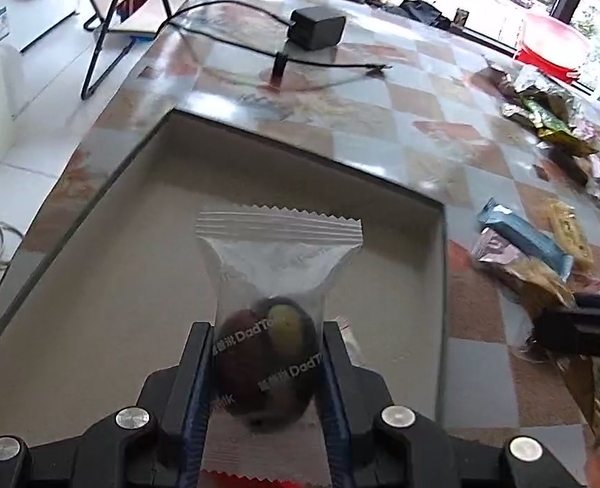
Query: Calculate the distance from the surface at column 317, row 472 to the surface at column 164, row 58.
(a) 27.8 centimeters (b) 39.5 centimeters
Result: b
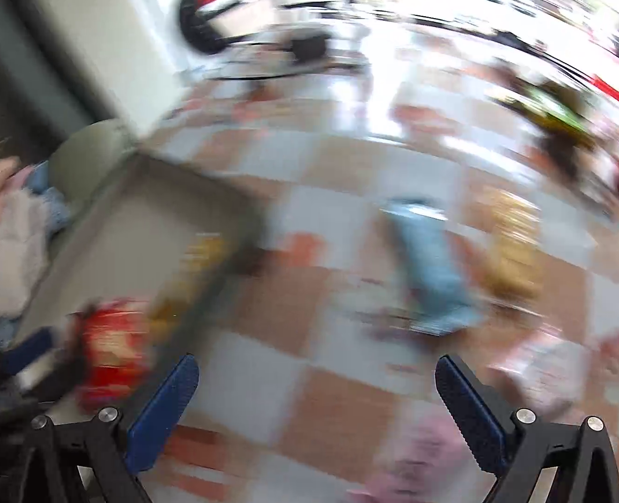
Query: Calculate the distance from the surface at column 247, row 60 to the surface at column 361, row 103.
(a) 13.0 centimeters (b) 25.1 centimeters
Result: b
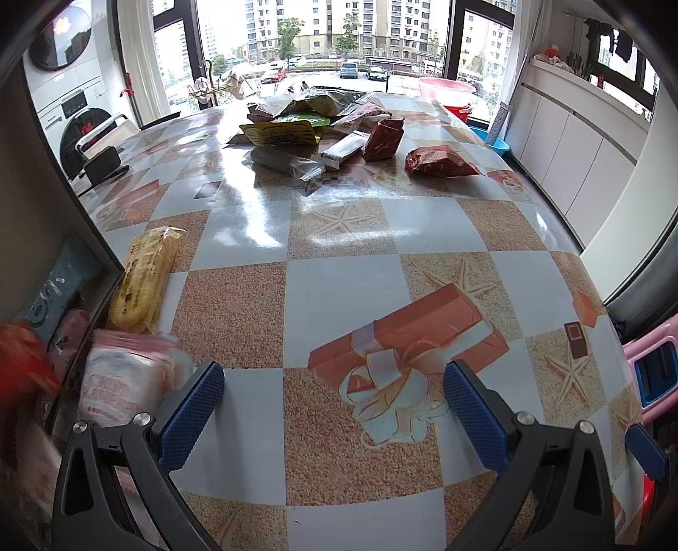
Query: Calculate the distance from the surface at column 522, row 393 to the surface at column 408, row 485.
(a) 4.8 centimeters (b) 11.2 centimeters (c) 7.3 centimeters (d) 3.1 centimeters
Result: c
